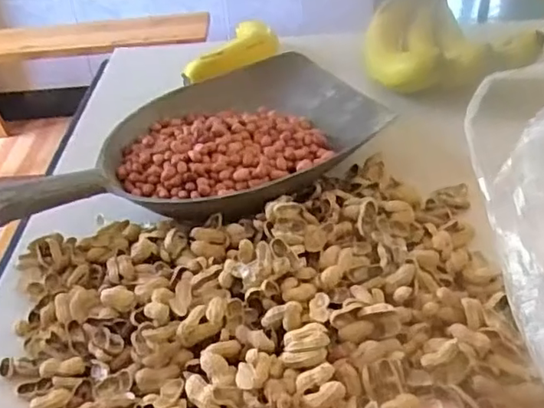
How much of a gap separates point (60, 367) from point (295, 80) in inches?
13.70

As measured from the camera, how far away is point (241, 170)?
46.6cm

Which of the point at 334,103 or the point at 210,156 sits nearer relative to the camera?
the point at 210,156

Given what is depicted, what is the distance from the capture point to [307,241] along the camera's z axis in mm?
406

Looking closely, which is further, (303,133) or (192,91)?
(192,91)

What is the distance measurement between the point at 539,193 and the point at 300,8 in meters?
1.405

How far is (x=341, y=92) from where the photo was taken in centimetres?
54.0

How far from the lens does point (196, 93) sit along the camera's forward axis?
59.1cm

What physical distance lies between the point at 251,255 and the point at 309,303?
0.055 metres

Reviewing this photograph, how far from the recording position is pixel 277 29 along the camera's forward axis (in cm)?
167.3

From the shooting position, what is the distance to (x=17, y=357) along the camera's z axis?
1.237 feet

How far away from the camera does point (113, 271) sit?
0.407 m

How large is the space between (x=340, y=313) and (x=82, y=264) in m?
0.199

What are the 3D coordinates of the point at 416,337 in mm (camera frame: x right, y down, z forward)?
(87, 80, 345)

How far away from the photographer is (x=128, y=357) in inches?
14.32

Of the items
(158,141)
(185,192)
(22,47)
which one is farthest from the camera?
(22,47)

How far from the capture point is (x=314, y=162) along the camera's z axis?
47.6cm

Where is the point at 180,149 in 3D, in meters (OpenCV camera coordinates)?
(-0.077, -0.046, 0.483)

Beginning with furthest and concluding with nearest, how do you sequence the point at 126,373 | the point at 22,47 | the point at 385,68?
the point at 22,47 → the point at 385,68 → the point at 126,373

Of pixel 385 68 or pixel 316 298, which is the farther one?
pixel 385 68

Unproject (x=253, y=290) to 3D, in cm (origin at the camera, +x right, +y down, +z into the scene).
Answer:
(-1.1, 5.5, 36.1)

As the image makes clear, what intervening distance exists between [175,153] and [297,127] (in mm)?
113

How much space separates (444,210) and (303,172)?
0.377 feet
